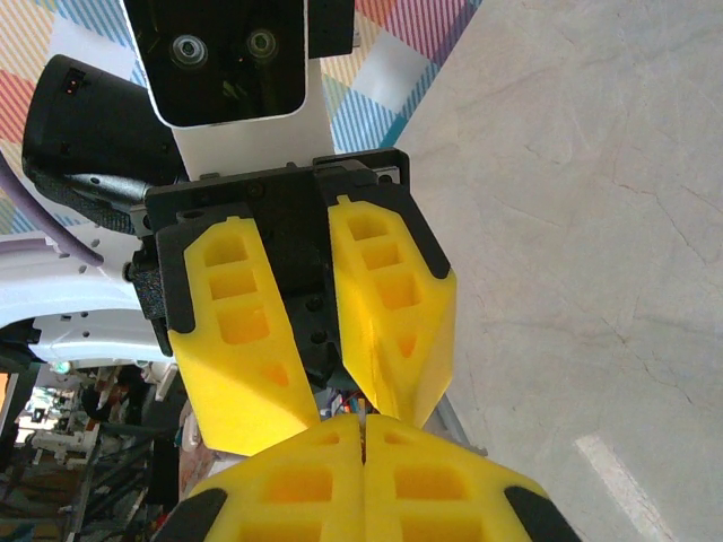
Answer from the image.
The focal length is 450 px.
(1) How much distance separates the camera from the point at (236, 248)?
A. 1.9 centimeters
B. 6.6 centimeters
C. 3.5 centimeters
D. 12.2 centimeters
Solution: D
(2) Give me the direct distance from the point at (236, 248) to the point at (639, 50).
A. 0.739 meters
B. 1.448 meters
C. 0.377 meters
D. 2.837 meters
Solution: C
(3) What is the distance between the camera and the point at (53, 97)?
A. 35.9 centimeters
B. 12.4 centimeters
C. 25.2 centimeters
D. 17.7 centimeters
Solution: D
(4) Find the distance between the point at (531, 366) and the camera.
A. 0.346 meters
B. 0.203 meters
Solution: A
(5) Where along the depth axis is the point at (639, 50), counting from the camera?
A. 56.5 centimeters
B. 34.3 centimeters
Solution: B
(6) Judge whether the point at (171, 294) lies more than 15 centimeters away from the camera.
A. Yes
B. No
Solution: B
